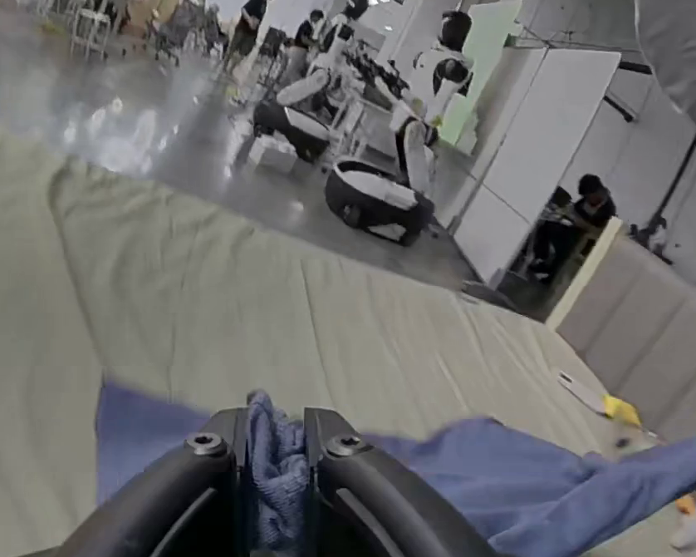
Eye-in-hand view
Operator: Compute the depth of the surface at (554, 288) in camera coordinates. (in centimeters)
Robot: 446.5 centimeters
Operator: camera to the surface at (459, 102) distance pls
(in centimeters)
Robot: 382.3 centimeters
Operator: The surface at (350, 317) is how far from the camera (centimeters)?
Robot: 85.2 centimeters
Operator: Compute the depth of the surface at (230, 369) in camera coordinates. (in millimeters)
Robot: 563 millimeters
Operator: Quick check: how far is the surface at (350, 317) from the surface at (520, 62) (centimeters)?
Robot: 369.8 centimeters
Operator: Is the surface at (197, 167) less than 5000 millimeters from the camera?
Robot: Yes
